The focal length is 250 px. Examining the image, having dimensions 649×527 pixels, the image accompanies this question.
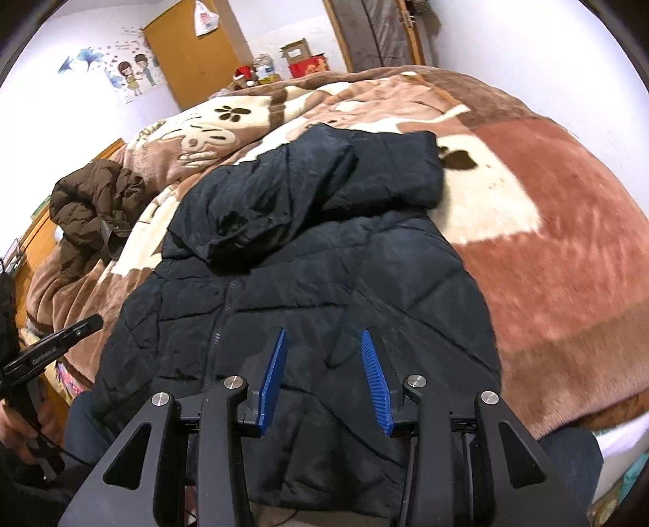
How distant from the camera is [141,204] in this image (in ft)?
2.29

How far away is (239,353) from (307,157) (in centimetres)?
26.2

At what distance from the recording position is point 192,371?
224mm

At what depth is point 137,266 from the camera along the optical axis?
1.639 feet

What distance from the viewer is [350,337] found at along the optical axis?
0.19m

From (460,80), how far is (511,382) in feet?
2.85

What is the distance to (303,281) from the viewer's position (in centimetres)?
24.7

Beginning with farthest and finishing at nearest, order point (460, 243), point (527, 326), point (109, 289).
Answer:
point (109, 289)
point (460, 243)
point (527, 326)

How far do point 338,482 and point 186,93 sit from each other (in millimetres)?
2908

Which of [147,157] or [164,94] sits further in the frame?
[164,94]

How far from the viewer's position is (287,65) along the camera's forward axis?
197.7cm

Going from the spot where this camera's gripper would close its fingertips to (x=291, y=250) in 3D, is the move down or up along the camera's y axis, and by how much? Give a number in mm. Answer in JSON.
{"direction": "up", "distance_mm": 63}

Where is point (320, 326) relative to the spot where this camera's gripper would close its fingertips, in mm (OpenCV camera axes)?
(-3, 9, 77)

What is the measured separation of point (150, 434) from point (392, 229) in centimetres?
26.4

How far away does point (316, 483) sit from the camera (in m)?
0.12

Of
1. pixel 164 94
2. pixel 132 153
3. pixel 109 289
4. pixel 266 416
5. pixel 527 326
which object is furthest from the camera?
pixel 164 94

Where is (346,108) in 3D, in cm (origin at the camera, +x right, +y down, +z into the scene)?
(7.8, -54.2, 69.6)

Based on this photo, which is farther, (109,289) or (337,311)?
(109,289)

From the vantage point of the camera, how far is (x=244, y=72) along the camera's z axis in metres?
1.55

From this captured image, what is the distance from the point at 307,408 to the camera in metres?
0.17

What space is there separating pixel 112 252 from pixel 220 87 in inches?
83.72

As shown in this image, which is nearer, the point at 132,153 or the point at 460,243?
the point at 460,243

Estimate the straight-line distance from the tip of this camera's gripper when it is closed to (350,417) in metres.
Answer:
0.07

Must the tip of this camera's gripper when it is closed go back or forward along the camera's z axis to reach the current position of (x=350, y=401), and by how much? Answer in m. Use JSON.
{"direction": "forward", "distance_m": 0.027}

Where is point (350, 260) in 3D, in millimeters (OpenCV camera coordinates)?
(28, -12, 248)

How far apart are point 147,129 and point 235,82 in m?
1.47

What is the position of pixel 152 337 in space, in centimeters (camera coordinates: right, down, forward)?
(-24.0, 9.1, 28.4)
